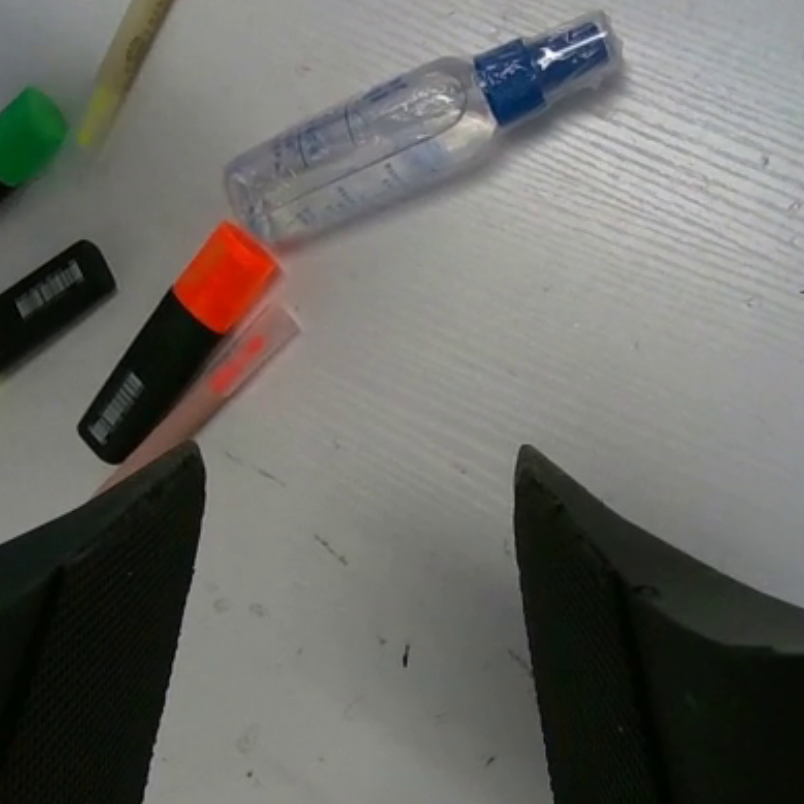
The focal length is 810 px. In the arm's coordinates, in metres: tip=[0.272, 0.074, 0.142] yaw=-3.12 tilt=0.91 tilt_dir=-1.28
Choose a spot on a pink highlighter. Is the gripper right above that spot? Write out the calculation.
Pink highlighter: at (263, 337)
Going straight down, the gripper lands at: (499, 415)
Gap right in the picture ≈ -0.086 m
Gap up in the picture ≈ 0.026 m
Picture right, in the arm's axes = (cos(yaw), sin(yaw)) = (cos(-3.12), sin(-3.12)) = (-1.000, -0.022)
Picture up, in the arm's axes = (-sin(yaw), cos(yaw)) = (0.022, -1.000)
Move = gap right · picture right + gap up · picture up = -0.086 · (-1.000, -0.022) + 0.026 · (0.022, -1.000) = (0.087, -0.024) m
Goal = tip + move = (0.272, 0.074) + (0.087, -0.024) = (0.359, 0.050) m
Length of the move = √(0.087² + (-0.024)²) = 0.090 m
Lined up (within 0.02 m)? 0.090 ≥ 0.02, so no
